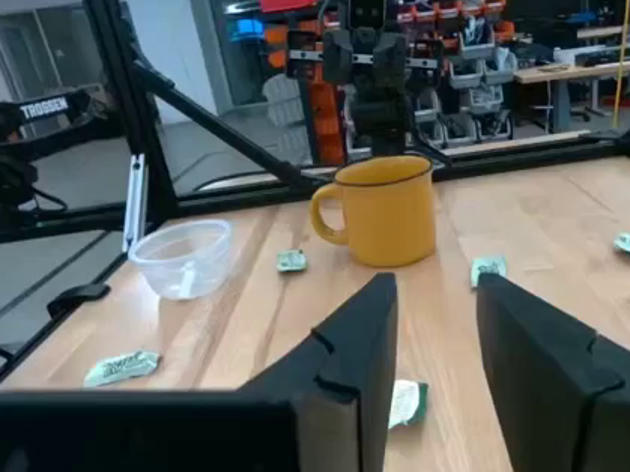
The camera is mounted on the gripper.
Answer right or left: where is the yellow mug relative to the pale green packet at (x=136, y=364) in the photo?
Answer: Right
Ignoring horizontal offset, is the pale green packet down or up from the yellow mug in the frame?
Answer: Down
